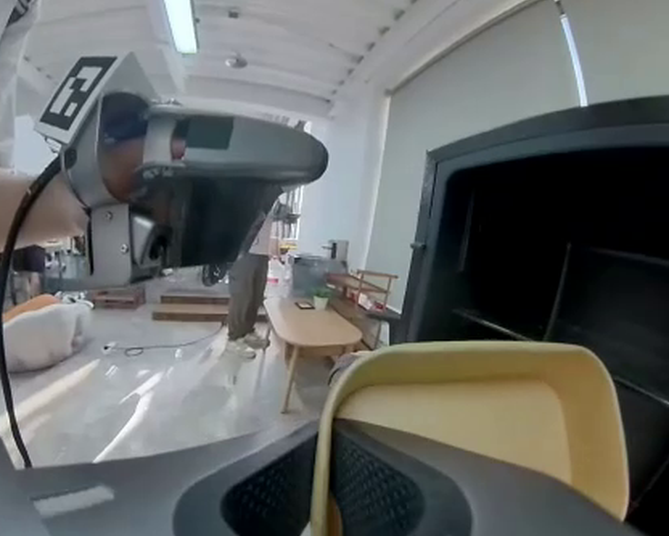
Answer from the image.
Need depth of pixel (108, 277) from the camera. 0.1 meters
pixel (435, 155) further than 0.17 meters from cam yes
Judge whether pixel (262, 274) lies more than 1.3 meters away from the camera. yes
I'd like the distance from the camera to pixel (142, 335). 1.6 meters
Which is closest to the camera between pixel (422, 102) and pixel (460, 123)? pixel (460, 123)
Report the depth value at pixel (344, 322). 1.4 meters
